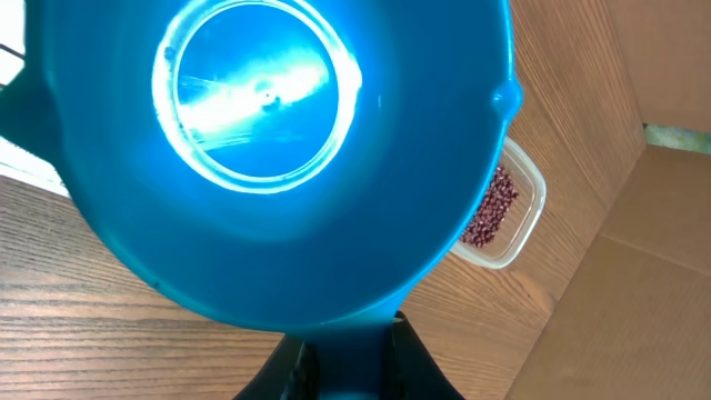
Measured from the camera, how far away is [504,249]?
411mm

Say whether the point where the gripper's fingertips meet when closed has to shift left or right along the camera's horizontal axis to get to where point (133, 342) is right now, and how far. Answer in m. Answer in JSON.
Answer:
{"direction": "left", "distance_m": 0.167}

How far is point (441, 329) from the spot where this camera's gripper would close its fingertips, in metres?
0.460

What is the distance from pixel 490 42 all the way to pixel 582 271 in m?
0.815

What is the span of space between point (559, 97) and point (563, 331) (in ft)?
1.579

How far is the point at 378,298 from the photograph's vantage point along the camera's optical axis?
0.074m

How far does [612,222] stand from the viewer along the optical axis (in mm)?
730

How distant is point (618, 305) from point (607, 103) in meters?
0.373

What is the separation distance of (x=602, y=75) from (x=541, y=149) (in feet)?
0.547

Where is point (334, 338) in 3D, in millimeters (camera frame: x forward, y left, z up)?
(76, 5, -29)

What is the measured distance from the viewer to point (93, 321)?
9.76 inches

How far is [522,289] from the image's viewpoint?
2.042 ft

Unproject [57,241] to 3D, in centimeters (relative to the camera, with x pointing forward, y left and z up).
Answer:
(22.1, 18.5, -2.5)

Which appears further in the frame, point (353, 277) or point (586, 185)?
point (586, 185)

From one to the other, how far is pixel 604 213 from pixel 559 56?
16.72 inches

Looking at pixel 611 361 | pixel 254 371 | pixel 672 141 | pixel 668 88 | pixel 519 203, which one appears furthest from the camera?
pixel 672 141

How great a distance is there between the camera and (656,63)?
0.543m

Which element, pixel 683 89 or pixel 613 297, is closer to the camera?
pixel 683 89

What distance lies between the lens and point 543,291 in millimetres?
681

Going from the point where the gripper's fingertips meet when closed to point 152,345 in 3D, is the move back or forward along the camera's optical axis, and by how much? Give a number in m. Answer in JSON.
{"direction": "forward", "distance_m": 0.183}

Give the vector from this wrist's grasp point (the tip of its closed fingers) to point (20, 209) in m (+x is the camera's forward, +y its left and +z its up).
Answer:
(0.111, 0.193, 0.029)

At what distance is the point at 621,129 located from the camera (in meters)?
0.646

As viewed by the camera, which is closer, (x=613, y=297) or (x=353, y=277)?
(x=353, y=277)

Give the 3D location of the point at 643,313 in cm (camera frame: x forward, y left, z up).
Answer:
(63.7, -51.3, -20.2)

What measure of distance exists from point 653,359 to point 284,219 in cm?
77.2

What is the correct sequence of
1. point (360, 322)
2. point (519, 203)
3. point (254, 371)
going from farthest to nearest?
point (519, 203) > point (254, 371) > point (360, 322)

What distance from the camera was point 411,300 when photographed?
44.8cm
